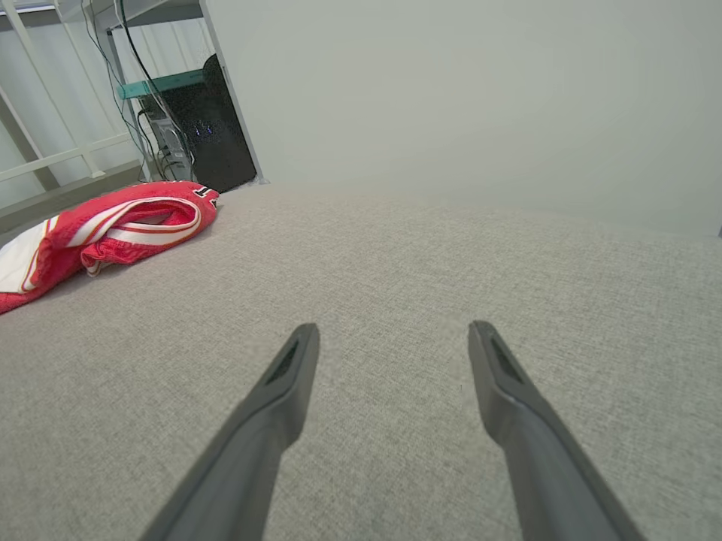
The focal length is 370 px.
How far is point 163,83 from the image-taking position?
1.35 metres

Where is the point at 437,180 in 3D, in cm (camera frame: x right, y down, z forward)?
(13.9, -16.2, 67.7)

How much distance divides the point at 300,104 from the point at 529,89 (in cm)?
46.7

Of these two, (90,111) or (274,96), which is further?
(90,111)

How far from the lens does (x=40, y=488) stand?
158 mm

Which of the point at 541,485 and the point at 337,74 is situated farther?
the point at 337,74

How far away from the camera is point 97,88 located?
2.00m

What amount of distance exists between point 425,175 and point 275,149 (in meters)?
0.41

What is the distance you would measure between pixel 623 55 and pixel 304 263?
0.46 meters

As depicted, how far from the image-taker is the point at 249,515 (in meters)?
0.06

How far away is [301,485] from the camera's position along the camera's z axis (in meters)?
0.13

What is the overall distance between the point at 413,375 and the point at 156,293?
215 millimetres

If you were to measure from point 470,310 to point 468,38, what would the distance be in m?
0.50

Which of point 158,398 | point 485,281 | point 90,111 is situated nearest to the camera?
point 158,398

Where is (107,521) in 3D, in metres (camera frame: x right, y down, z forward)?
(-0.096, 0.095, 0.137)

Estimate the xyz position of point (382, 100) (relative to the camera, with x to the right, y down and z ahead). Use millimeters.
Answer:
(39, -298, 674)

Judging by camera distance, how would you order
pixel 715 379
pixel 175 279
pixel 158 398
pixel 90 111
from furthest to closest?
1. pixel 90 111
2. pixel 175 279
3. pixel 158 398
4. pixel 715 379

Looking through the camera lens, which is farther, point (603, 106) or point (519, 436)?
point (603, 106)

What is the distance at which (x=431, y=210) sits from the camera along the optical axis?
35.5 centimetres

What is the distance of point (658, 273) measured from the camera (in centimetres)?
20.0

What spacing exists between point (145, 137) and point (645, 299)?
178.2cm

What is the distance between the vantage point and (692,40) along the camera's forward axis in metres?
0.38

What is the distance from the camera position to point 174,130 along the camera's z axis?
1457mm
